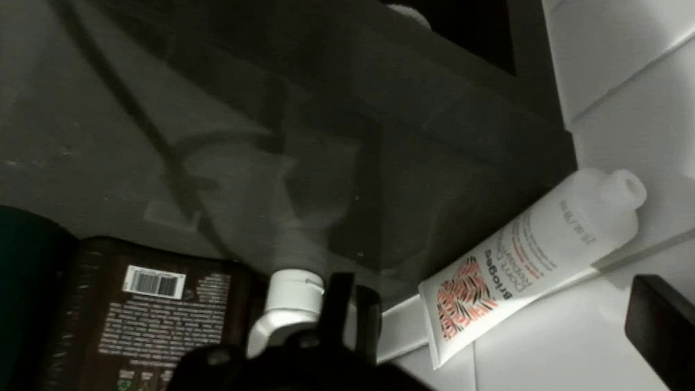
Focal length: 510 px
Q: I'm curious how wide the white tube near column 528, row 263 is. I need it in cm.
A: 3.1 cm
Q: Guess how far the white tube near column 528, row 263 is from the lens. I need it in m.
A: 0.187 m
